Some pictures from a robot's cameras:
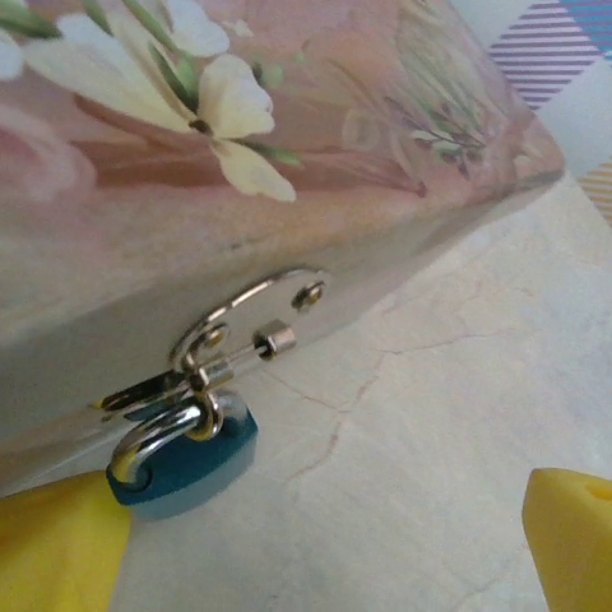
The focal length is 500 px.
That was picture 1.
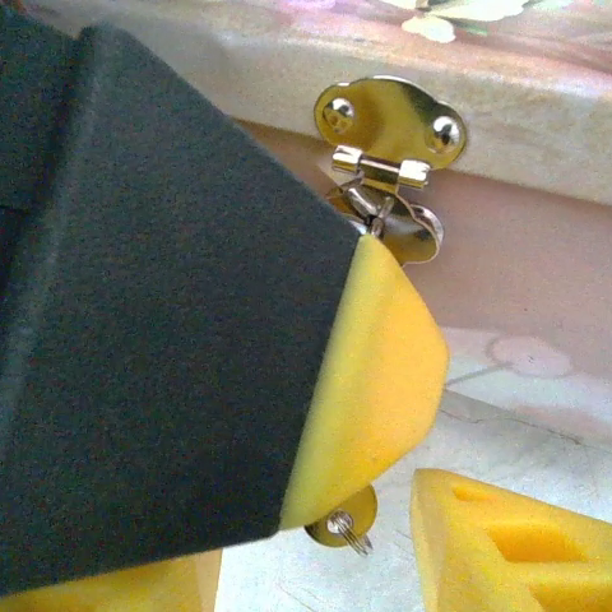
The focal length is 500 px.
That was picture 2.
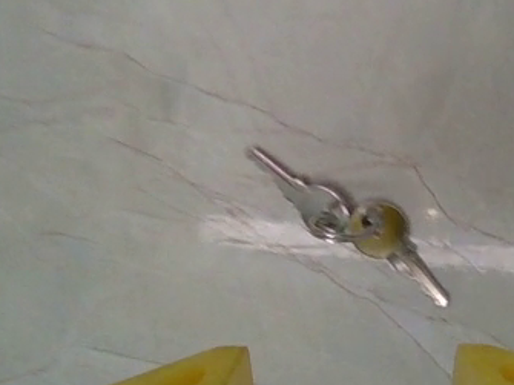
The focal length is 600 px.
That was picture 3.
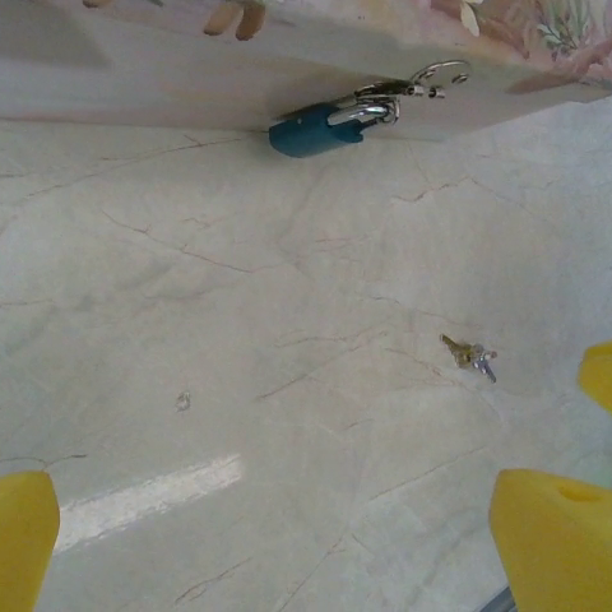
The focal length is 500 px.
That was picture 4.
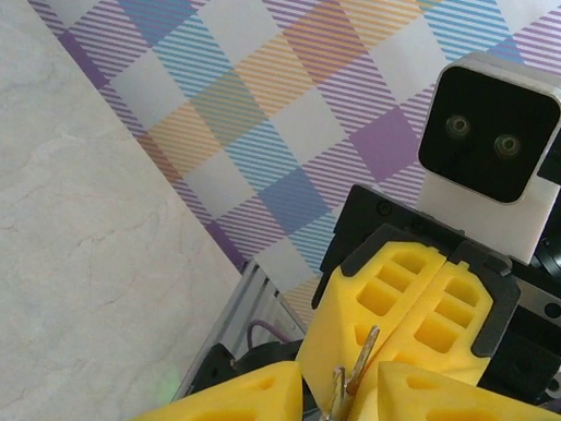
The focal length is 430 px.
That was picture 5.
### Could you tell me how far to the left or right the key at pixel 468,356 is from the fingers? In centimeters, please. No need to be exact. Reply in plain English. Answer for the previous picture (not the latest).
To line the gripper up with the key at pixel 468,356, it needs to move 11 centimetres to the right.

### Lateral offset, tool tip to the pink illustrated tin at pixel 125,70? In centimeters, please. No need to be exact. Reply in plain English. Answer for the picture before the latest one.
The side offset from the fingertips to the pink illustrated tin at pixel 125,70 works out to 3 centimetres to the left.

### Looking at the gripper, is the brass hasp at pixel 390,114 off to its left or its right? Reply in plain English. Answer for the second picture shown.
To center on the brass hasp at pixel 390,114, the arm must translate right.

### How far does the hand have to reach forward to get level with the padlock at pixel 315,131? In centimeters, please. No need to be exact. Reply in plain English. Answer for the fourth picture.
The gripper's remaining advance to be level with the padlock at pixel 315,131 is 11 centimetres.

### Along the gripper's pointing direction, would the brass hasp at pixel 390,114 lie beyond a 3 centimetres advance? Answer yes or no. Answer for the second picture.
no

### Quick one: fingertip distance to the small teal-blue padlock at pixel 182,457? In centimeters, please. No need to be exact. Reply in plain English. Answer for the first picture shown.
The Euclidean distance from the gripper fingertips to the small teal-blue padlock at pixel 182,457 is 3 centimetres.

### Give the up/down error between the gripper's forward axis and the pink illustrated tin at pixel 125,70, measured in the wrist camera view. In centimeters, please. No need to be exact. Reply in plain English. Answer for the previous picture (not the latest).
The up/down offset of the pink illustrated tin at pixel 125,70 from the tool axis, in the tool frame, is 7 centimetres up.

